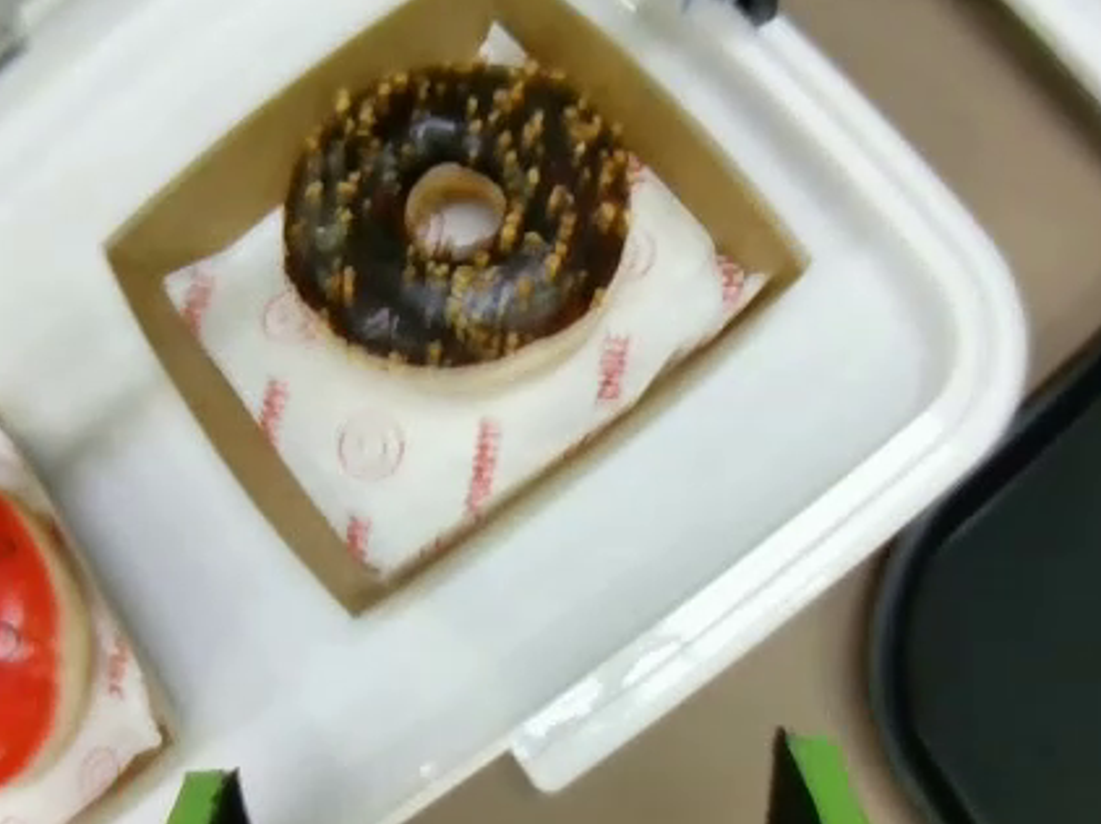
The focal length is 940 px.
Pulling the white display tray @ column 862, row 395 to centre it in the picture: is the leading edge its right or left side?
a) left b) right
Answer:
a) left
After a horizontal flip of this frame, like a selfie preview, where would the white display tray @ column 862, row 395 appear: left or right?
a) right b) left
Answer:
b) left
